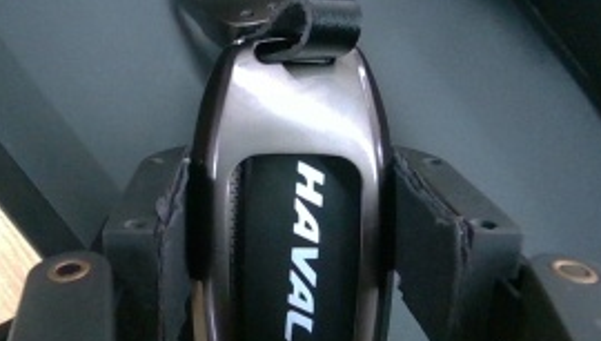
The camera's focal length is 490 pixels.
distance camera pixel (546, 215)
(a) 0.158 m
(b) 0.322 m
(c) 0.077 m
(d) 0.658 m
(a)
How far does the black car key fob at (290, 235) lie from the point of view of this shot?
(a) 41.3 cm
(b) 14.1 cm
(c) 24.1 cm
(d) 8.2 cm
(d)
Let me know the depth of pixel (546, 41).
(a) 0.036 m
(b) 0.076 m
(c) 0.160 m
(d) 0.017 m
(c)
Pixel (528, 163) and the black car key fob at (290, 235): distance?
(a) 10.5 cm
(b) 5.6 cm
(a)
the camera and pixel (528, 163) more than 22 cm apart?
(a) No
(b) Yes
(a)
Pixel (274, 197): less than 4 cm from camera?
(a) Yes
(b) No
(b)
